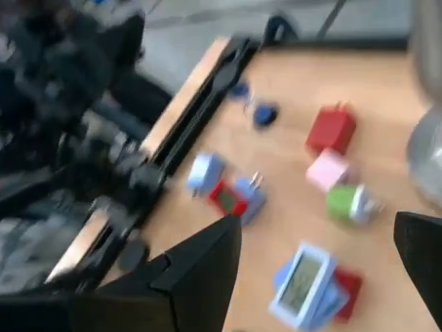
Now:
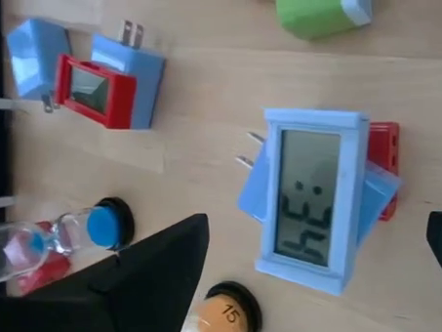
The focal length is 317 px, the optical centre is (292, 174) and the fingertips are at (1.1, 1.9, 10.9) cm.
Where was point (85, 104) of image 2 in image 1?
[218, 204]
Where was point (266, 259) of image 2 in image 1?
[275, 303]
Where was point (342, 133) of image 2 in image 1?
[324, 261]
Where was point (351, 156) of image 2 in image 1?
[323, 271]
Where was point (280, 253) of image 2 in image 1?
[282, 303]
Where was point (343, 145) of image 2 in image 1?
[322, 265]
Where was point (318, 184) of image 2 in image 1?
[307, 278]
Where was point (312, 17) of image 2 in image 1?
[339, 211]
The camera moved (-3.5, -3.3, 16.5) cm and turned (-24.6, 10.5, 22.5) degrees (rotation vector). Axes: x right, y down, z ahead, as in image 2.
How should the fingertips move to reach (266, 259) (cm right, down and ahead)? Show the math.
In image 1: (275, 303)
Lens distortion: small
With the camera's turn undone = (275, 303) rotated by (24.6, -10.5, -22.5) degrees = (242, 172)
Shift in y = 172 - 259 = -87 px
Pixels from centre = 172 - 174 = -2 px
Depth = (focal length * move down - pixels from centre * move ahead) / shift = (317 * (-3.3) - (-2) * 16.5) / (-87) = (-1046.1 - (-33)) / (-87) = -1013.1 / (-87) = 11.6 cm
Right of the camera = (x - centre x) * depth / focal length = (266 - 292) * 11.6 / 317 = -1.0 cm
Down from the camera = (y - centre y) * depth / focal length = (259 - 174) * 11.6 / 317 = 3.1 cm
Offset = (right, down, depth) - fingertips = (-1.0, 3.1, 11.6) - (1.1, 1.9, 10.9) = (-2.1, 1.2, 0.7) cm
Between the fingers? maybe
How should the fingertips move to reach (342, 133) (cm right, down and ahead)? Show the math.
In image 1: (324, 261)
Lens distortion: small
With the camera's turn undone = (324, 261) rotated by (24.6, -10.5, -22.5) degrees = (270, 118)
Shift in x = 270 - 342 = -72 px
Pixels from centre = 270 - 292 = -22 px
Depth = (focal length * move right - pixels from centre * move ahead) / shift = (317 * (-3.5) - (-22) * 16.5) / (-72) = (-1109.5 - (-363)) / (-72) = -746.5 / (-72) = 10.4 cm
Right of the camera = (x - centre x) * depth / focal length = (342 - 292) * 10.4 / 317 = 1.6 cm
Down from the camera = (y - centre y) * depth / focal length = (133 - 174) * 10.4 / 317 = -1.3 cm
Offset = (right, down, depth) - fingertips = (1.6, -1.3, 10.4) - (1.1, 1.9, 10.9) = (0.5, -3.2, -0.5) cm
Between the fingers? no
